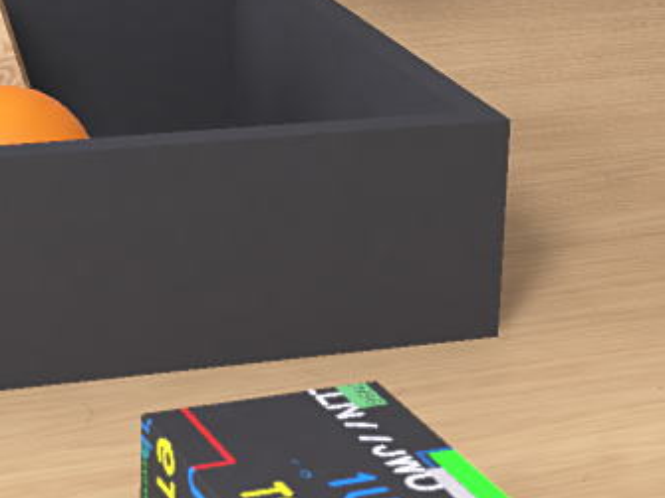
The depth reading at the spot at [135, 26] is 0.987 m.
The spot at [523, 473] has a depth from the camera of 0.701 m.
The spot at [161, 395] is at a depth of 0.747 m.
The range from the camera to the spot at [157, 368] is 0.762 m.
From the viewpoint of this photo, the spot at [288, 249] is 0.765 m away.
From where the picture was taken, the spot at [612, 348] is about 0.796 m away.
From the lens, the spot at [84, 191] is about 0.734 m away.
